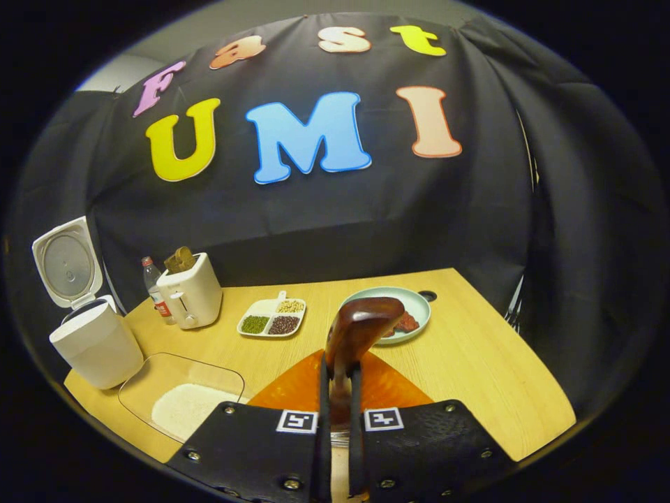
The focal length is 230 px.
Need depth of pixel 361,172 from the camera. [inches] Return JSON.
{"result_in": 23.9}
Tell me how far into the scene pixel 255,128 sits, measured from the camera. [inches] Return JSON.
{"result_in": 22.2}
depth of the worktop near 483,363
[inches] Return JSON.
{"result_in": 10.3}
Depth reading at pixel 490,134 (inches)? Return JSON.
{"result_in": 20.7}
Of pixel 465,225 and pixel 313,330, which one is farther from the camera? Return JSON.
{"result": "pixel 465,225"}
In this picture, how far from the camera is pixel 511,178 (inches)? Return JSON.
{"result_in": 22.0}
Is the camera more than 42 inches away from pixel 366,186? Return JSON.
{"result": false}
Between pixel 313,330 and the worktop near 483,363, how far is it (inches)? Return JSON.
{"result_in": 13.4}
